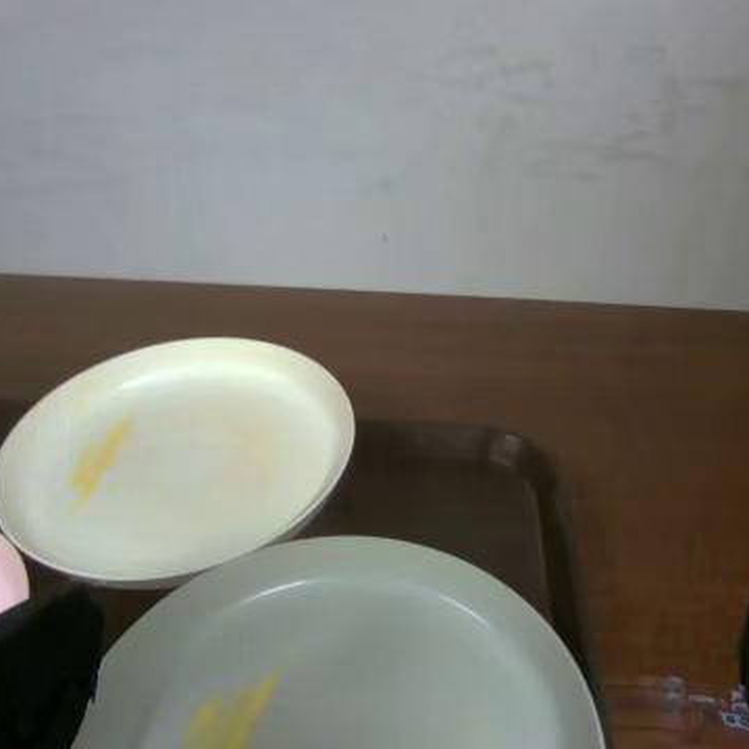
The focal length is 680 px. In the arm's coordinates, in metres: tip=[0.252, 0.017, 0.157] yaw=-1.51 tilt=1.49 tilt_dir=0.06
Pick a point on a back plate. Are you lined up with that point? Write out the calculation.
Back plate: pixel (175, 458)
Where the gripper would land, going straight down: below the image
Error right in the image ≈ -0.137 m
Error up in the image ≈ 0.243 m
Image right, in the arm's axes = (cos(yaw), sin(yaw)) = (cos(-1.51), sin(-1.51)) = (0.061, -0.998)
Image up, in the arm's axes = (-sin(yaw), cos(yaw)) = (0.998, 0.061)
Move = error right × image right + error up × image up = -0.137 × (0.061, -0.998) + 0.243 × (0.998, 0.061) = (0.234, 0.152) m
New position = tip + move = (0.252, 0.017) + (0.234, 0.152) = (0.486, 0.169) m
Length of the move = √(0.234² + 0.152²) = 0.279 m
Lined up (within 0.02 m)? 0.279 ≥ 0.02, so no
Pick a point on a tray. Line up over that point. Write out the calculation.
Tray: pixel (475, 462)
Where the gripper would land, going straight down: below the image
Error right in the image ≈ 0.035 m
Error up in the image ≈ 0.259 m
Image right, in the arm's axes = (cos(yaw), sin(yaw)) = (cos(-1.51), sin(-1.51)) = (0.061, -0.998)
Image up, in the arm's axes = (-sin(yaw), cos(yaw)) = (0.998, 0.061)
Move = error right × image right + error up × image up = 0.035 × (0.061, -0.998) + 0.259 × (0.998, 0.061) = (0.261, -0.019) m
New position = tip + move = (0.252, 0.017) + (0.261, -0.019) = (0.513, -0.002) m
Length of the move = √(0.261² + (-0.019)²) = 0.262 m
Lined up before moving (within 0.02 m)? 0.262 ≥ 0.02, so no
